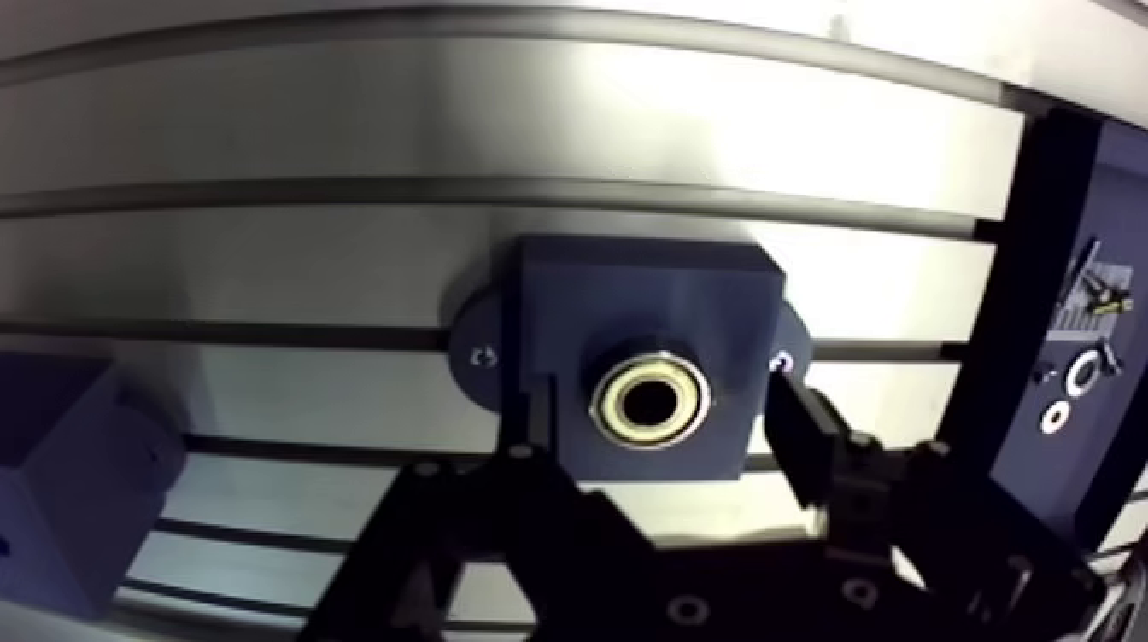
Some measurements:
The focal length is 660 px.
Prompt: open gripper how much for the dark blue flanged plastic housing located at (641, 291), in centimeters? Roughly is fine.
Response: 10 cm.

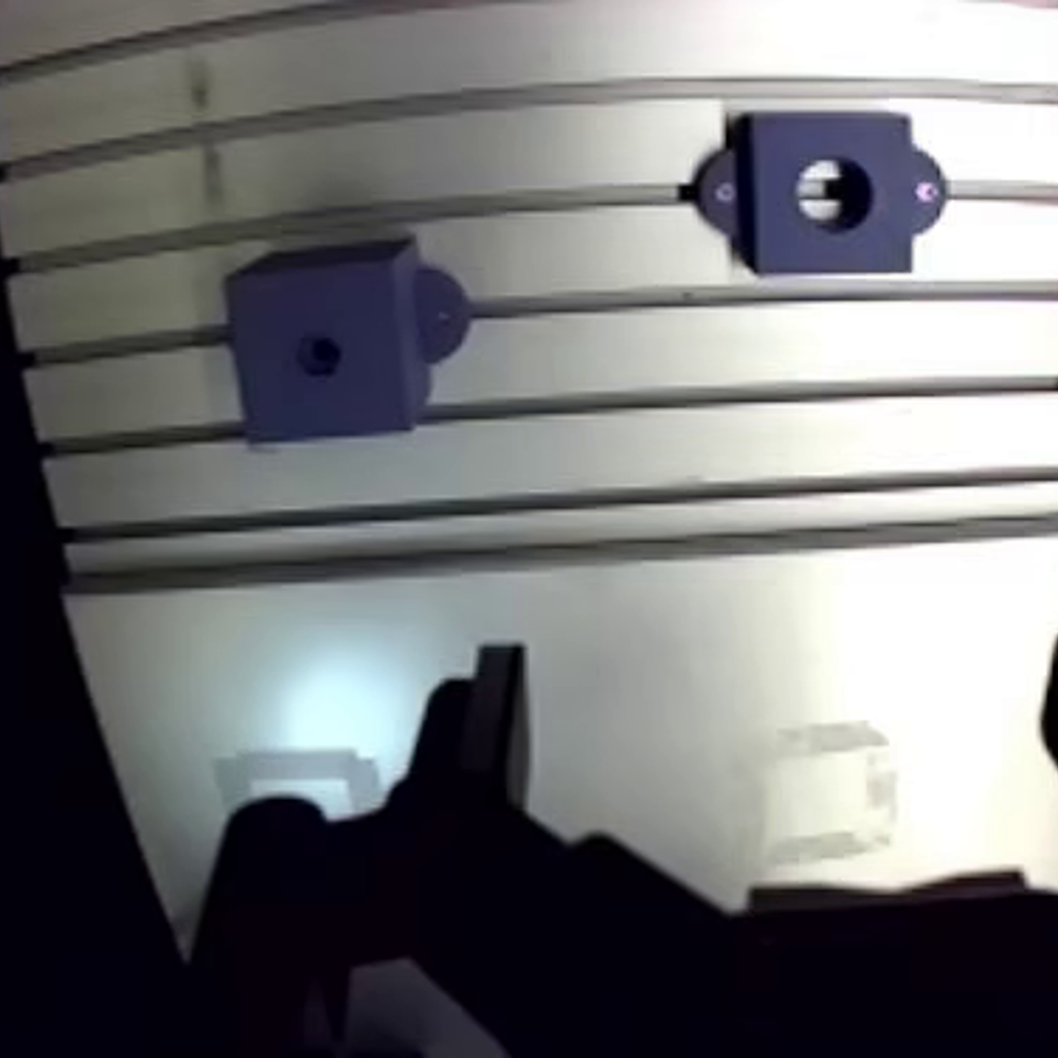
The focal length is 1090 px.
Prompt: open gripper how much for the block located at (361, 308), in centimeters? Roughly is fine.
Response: 8 cm.

